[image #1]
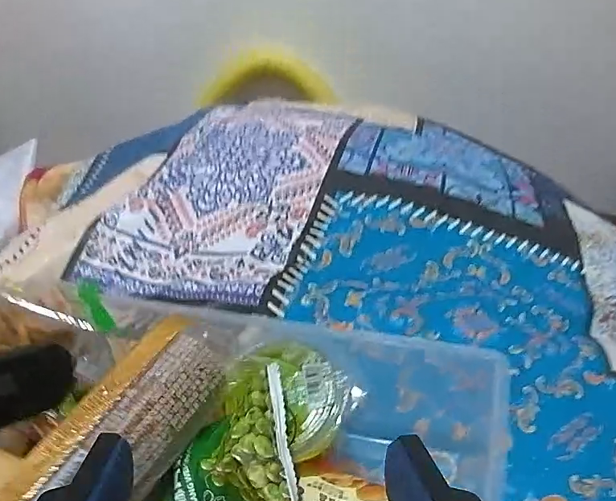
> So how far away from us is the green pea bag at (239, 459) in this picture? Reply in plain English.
The camera is separated from the green pea bag at (239, 459) by 0.149 m.
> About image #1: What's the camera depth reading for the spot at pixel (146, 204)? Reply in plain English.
The range from the camera to the spot at pixel (146, 204) is 0.401 m.
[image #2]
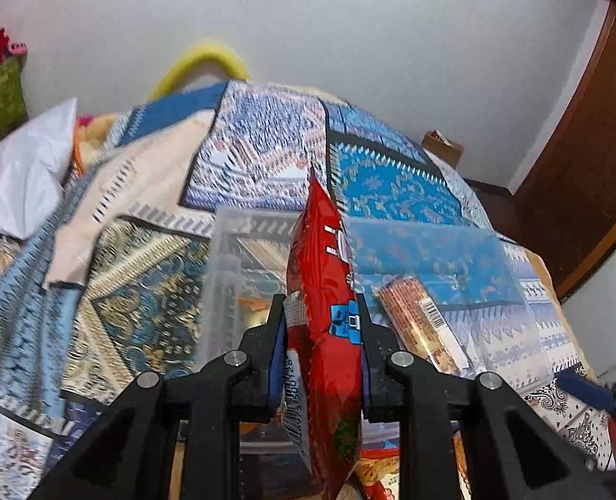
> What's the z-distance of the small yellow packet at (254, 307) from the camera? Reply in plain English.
The distance between the lens and the small yellow packet at (254, 307) is 0.219 m.
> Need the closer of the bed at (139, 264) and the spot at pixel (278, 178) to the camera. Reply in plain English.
Comparing the bed at (139, 264) and the spot at pixel (278, 178), the smaller distance from the camera belongs to the bed at (139, 264).
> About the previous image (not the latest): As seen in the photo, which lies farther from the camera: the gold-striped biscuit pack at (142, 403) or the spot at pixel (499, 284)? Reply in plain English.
In terms of distance to the camera, between the gold-striped biscuit pack at (142, 403) and the spot at pixel (499, 284) the larger belongs to the spot at pixel (499, 284).
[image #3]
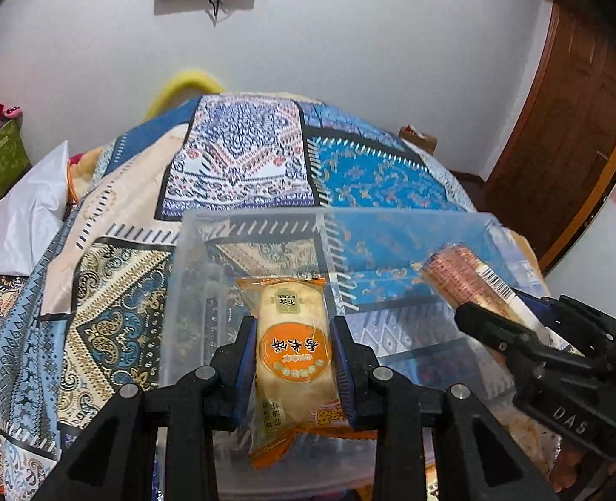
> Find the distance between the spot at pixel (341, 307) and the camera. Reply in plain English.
The range from the camera to the spot at pixel (341, 307) is 0.206 m.
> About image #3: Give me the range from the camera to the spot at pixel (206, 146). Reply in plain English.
The image puts the spot at pixel (206, 146) at a depth of 0.285 m.
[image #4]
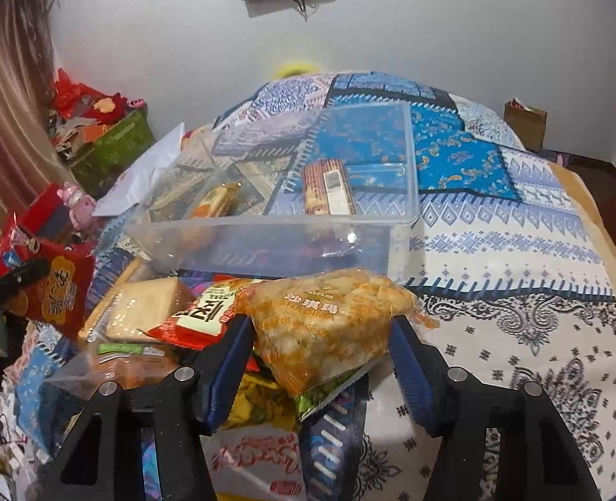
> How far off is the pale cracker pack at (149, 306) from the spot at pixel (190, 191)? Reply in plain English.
Straight-line distance, the spot at pixel (190, 191) to the pale cracker pack at (149, 306): 0.257 m.
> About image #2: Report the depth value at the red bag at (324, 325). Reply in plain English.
The image puts the red bag at (324, 325) at a depth of 0.090 m.
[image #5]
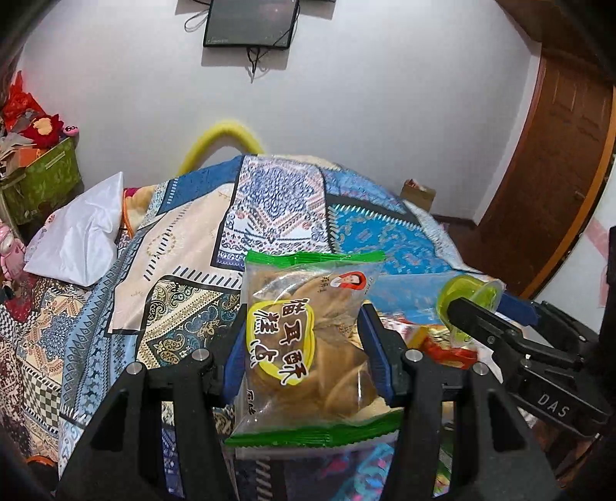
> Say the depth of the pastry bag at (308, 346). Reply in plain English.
The camera sees the pastry bag at (308, 346) at a depth of 0.093 m.
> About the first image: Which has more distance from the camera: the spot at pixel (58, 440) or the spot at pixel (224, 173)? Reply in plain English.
Between the spot at pixel (224, 173) and the spot at pixel (58, 440), the more distant from the lens is the spot at pixel (224, 173).
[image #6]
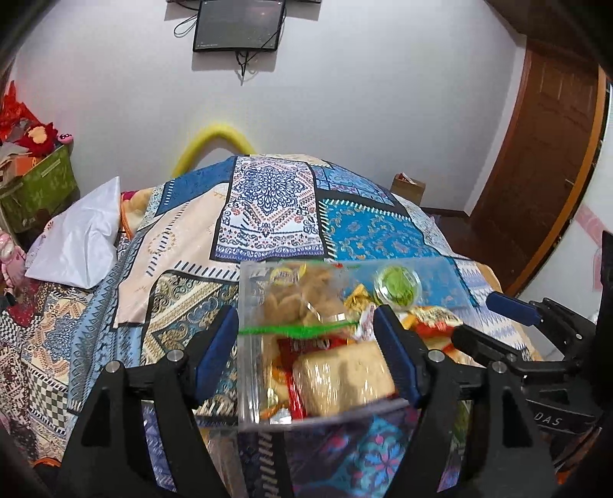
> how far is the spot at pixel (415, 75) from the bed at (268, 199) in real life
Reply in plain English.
The bed at (268, 199) and the spot at pixel (415, 75) are 1.328 m apart.
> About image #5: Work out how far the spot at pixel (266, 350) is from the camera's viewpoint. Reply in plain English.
The camera sees the spot at pixel (266, 350) at a depth of 0.089 m.
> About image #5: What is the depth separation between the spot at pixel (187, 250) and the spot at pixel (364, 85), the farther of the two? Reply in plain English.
The spot at pixel (364, 85) is farther from the camera than the spot at pixel (187, 250) by 0.709 m.
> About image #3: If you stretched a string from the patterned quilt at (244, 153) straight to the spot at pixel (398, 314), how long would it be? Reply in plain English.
The estimated distance from the spot at pixel (398, 314) to the patterned quilt at (244, 153) is 0.256 m.
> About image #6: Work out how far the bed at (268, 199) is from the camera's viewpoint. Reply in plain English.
The distance from the camera to the bed at (268, 199) is 0.409 m.
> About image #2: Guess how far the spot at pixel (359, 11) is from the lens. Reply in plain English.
From the lens, the spot at pixel (359, 11) is about 0.887 m away.
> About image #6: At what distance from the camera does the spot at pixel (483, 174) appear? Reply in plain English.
Seen from the camera, the spot at pixel (483, 174) lies at a depth of 1.607 m.
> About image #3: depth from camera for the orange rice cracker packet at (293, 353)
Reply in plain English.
The depth of the orange rice cracker packet at (293, 353) is 0.095 m.
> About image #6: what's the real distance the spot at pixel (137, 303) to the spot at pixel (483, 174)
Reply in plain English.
From the spot at pixel (137, 303) to the spot at pixel (483, 174) it is 2.376 m.
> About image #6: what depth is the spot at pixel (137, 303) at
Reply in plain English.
The camera sees the spot at pixel (137, 303) at a depth of 0.236 m.
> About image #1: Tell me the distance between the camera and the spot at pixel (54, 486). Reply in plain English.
The camera is separated from the spot at pixel (54, 486) by 0.126 m.
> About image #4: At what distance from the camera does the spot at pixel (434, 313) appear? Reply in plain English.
The z-distance from the camera to the spot at pixel (434, 313) is 0.168 m.
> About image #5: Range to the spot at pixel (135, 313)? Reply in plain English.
Looking through the camera, the spot at pixel (135, 313) is about 0.217 m away.
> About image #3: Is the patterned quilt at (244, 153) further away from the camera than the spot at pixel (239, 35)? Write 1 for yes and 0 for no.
0
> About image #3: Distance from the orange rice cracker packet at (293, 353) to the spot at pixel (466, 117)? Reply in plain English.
Taking depth into account, the spot at pixel (466, 117) and the orange rice cracker packet at (293, 353) are 1.891 m apart.
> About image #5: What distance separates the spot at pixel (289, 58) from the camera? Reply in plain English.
Looking through the camera, the spot at pixel (289, 58) is about 0.858 m away.
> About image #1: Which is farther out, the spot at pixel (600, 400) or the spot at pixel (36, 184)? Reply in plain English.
Depth comparison of the spot at pixel (600, 400) and the spot at pixel (36, 184): the farther is the spot at pixel (36, 184).
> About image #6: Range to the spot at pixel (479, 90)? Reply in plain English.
Relative to the camera, the spot at pixel (479, 90) sits at a depth of 1.087 m.
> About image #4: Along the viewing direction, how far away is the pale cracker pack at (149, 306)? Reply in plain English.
By my estimate, the pale cracker pack at (149, 306) is 0.185 m from the camera.
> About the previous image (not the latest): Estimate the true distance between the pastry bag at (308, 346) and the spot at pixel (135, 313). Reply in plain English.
The Euclidean distance from the pastry bag at (308, 346) to the spot at pixel (135, 313) measures 0.241 m.
